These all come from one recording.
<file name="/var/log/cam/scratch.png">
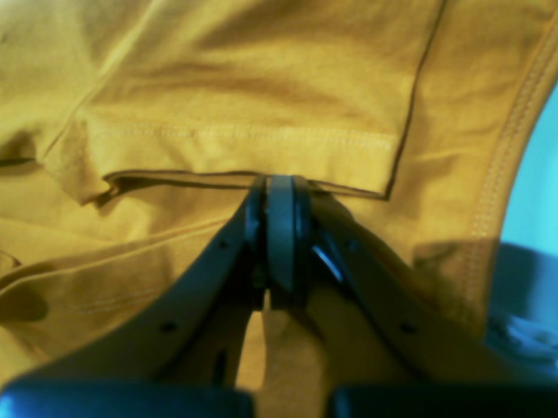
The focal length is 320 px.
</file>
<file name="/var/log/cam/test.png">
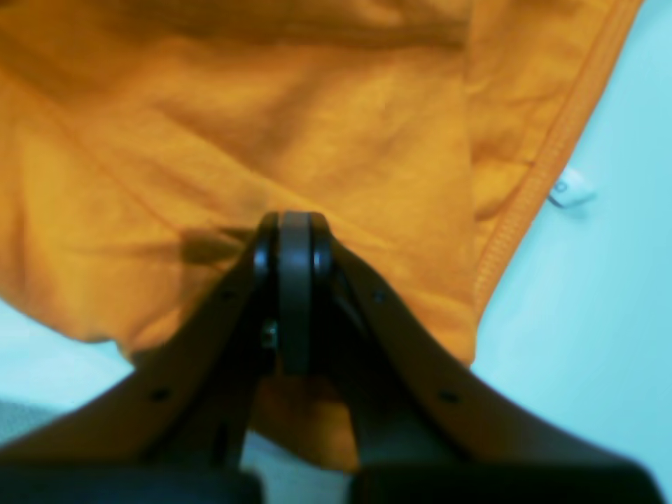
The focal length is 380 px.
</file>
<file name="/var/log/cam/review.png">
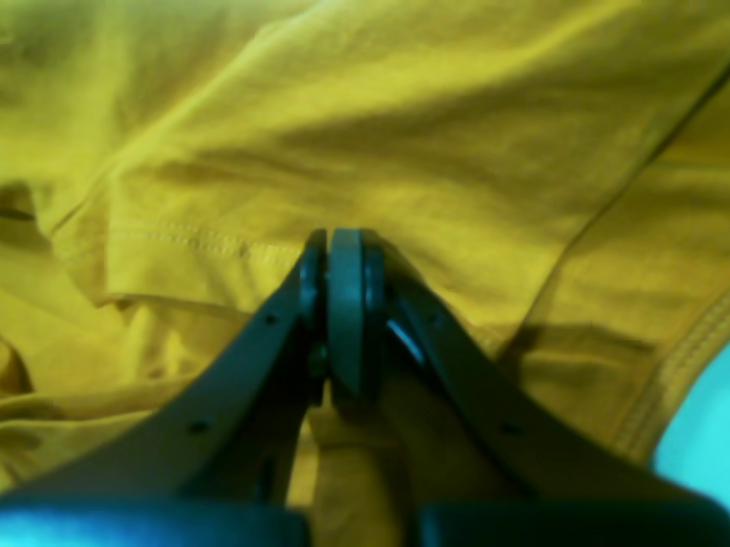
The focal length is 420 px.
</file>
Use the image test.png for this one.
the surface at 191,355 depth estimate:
6.5 centimeters
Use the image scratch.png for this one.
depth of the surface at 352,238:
8.3 centimeters
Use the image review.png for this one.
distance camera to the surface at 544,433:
6.0 centimeters
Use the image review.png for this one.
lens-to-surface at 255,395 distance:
6.5 centimeters
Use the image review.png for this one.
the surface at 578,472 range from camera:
5.3 centimeters
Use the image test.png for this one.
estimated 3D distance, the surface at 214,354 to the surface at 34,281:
9.3 centimeters
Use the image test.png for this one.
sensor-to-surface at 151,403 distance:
5.3 centimeters
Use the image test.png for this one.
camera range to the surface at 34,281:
11.6 centimeters
